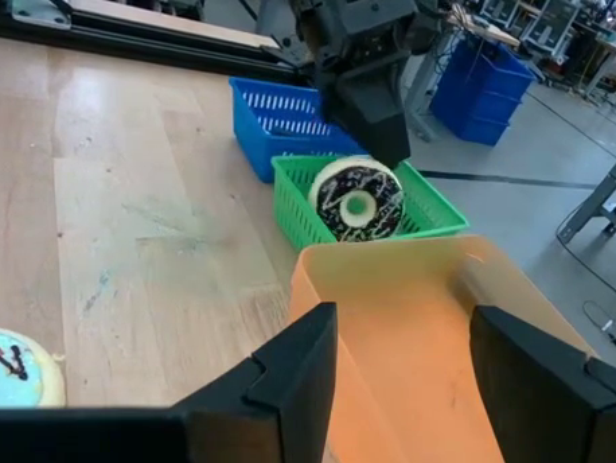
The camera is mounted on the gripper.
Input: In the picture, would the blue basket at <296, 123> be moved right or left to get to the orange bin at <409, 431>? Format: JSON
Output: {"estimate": "right"}
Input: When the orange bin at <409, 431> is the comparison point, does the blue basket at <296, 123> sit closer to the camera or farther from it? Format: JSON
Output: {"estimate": "farther"}
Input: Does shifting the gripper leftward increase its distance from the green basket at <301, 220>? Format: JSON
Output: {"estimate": false}
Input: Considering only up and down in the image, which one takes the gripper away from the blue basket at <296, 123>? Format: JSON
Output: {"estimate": "down"}
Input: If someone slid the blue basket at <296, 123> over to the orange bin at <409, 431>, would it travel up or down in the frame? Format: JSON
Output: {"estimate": "down"}
